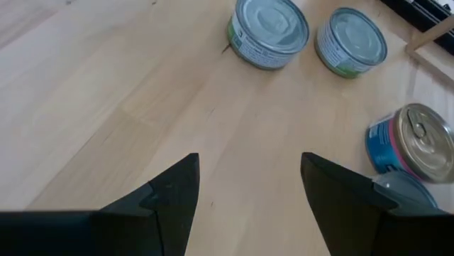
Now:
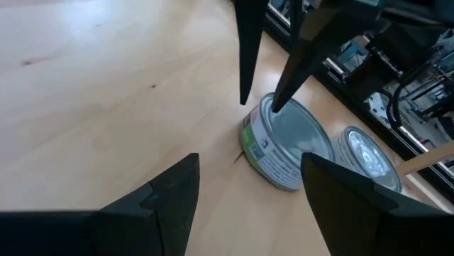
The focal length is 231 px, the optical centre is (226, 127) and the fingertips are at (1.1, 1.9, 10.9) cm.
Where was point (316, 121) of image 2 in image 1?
[293, 4]
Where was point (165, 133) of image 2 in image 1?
[165, 39]
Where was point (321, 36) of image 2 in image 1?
out of view
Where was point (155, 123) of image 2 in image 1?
[157, 33]
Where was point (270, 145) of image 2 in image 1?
[244, 34]
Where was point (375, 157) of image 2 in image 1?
[362, 32]
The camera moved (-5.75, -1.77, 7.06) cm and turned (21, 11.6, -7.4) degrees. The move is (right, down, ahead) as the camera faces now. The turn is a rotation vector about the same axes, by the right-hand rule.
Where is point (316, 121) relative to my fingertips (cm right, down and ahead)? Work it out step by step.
In image 1: (293, 4)
Lens distortion: small
With the camera's turn undone = (293, 4) rotated by (-21, -11.6, 7.4) degrees = (248, 106)
Disparity in x = 248 - 316 = -68 px
Pixels from centre = 248 - 226 = 22 px
Depth = (focal length * move right - pixels from centre * move ahead) / disparity = (231 * (-5.75) - 22 * 7.06) / (-68) = (-1328.25 - 155.32) / (-68) = -1483.57 / (-68) = 21.8 cm
Right of the camera = (x - centre x) * depth / focal length = (316 - 226) * 21.8 / 231 = 8.5 cm
Down from the camera = (y - centre y) * depth / focal length = (121 - 127) * 21.8 / 231 = -0.6 cm
Offset = (right, down, depth) - fingertips = (8.5, -0.6, 21.8) - (1.1, 1.9, 10.9) = (7.4, -2.5, 10.9) cm
Between the fingers? no
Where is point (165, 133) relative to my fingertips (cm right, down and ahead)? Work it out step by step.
In image 1: (165, 39)
Lens distortion: small
With the camera's turn undone = (165, 39) rotated by (-21, -11.6, 7.4) degrees = (125, 115)
Disparity in x = 125 - 165 = -40 px
Pixels from centre = 125 - 226 = -101 px
Depth = (focal length * move right - pixels from centre * move ahead) / disparity = (231 * (-5.75) - (-101) * 7.06) / (-40) = (-1328.25 - (-713.06)) / (-40) = -615.19 / (-40) = 15.4 cm
Right of the camera = (x - centre x) * depth / focal length = (165 - 226) * 15.4 / 231 = -4.1 cm
Down from the camera = (y - centre y) * depth / focal length = (133 - 127) * 15.4 / 231 = 0.4 cm
Offset = (right, down, depth) - fingertips = (-4.1, 0.4, 15.4) - (1.1, 1.9, 10.9) = (-5.2, -1.5, 4.5) cm
Between the fingers? no
